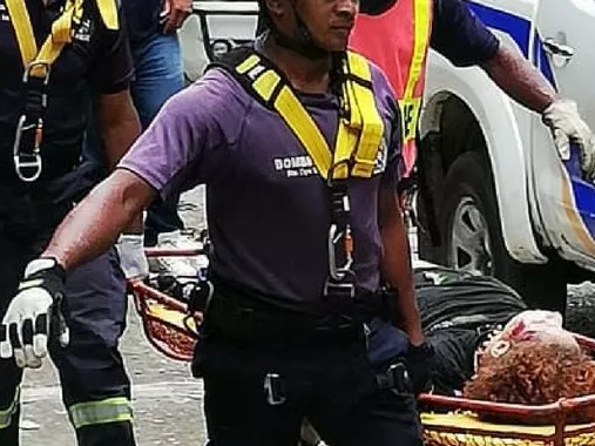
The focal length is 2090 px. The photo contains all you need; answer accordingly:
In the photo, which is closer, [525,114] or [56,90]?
[56,90]

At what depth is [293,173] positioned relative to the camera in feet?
13.5

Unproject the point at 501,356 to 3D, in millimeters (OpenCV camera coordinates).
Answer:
(480, 314, 4918)

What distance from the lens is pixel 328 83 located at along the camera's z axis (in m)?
4.23

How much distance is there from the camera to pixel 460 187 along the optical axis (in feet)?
24.8

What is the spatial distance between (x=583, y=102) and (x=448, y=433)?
7.65 ft

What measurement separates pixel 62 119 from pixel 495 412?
141 cm

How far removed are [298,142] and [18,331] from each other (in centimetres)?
68

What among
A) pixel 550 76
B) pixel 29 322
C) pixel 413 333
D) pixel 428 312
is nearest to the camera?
pixel 29 322

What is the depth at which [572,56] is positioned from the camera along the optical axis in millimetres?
6790

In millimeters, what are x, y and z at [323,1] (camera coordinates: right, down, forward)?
(51, -437, 4133)

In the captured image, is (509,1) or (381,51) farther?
(509,1)

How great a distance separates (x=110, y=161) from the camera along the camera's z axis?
5436 millimetres

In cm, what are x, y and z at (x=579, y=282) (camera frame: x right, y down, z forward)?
(102, 22, 756)

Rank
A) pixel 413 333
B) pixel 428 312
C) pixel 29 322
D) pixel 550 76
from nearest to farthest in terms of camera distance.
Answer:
1. pixel 29 322
2. pixel 413 333
3. pixel 428 312
4. pixel 550 76

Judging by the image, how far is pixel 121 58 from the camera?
17.5 ft

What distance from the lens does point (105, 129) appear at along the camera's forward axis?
17.7 feet

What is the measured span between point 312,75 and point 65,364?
1350mm

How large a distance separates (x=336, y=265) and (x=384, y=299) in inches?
9.1

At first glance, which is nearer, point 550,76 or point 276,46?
point 276,46

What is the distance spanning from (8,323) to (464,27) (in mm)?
1867

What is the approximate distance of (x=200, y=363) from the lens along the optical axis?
433 cm

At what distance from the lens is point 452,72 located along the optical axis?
7.58 meters
